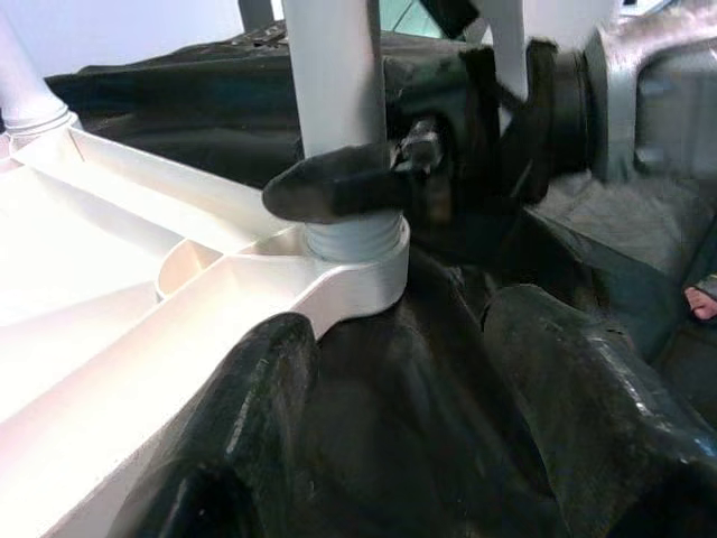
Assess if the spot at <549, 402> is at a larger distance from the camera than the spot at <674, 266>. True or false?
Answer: False
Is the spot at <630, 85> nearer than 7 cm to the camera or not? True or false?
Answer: False
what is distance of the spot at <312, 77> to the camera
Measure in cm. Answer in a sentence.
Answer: The spot at <312, 77> is at a depth of 17.9 cm.
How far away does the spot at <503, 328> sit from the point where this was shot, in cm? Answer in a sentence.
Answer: The distance between the lens and the spot at <503, 328> is 9.6 cm.
